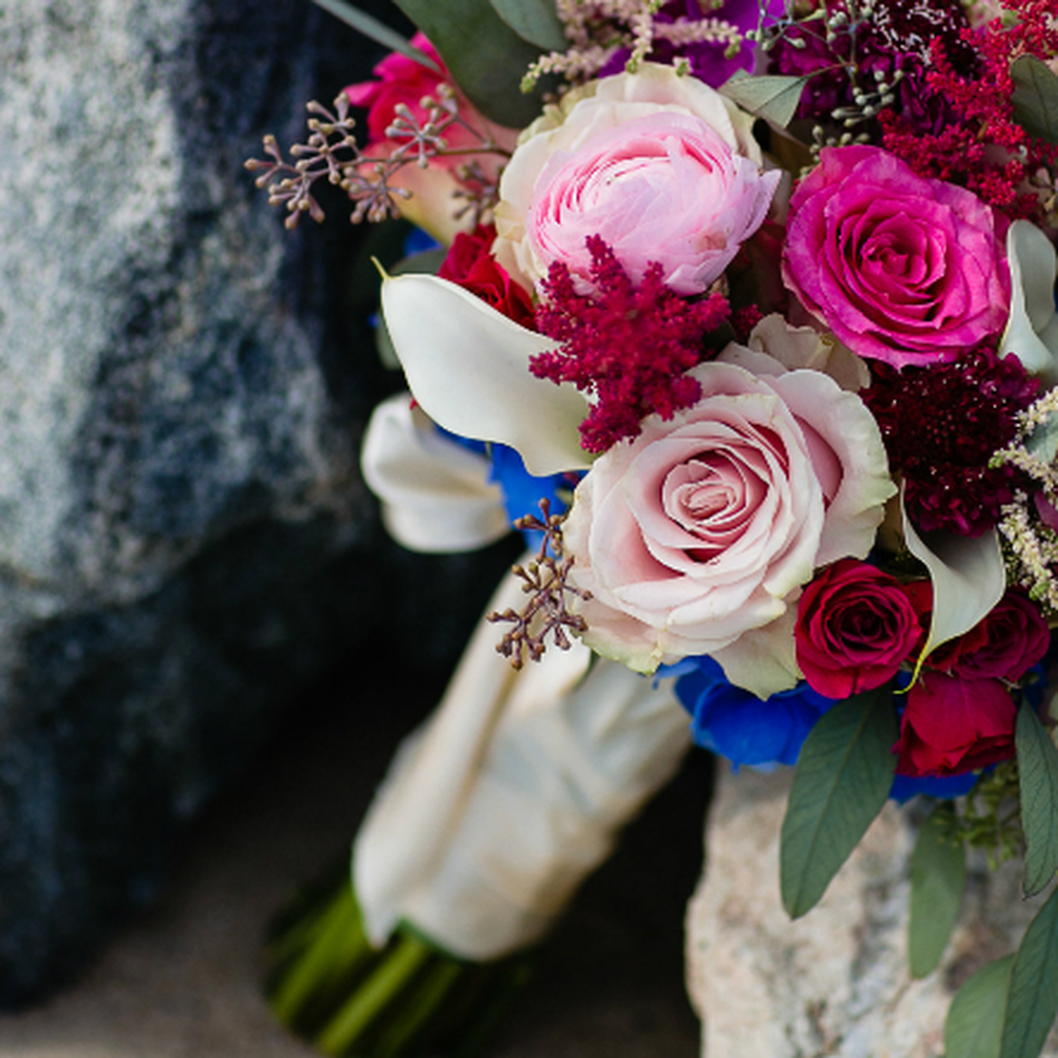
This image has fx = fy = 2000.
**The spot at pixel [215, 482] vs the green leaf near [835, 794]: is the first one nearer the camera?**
no

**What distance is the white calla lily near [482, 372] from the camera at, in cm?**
~44.3 centimeters

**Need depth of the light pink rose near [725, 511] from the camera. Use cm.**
~42.2 centimeters

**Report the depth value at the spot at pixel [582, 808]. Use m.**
~0.599 meters

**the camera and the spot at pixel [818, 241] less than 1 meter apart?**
yes

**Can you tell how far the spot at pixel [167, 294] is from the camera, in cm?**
~57.3 centimeters

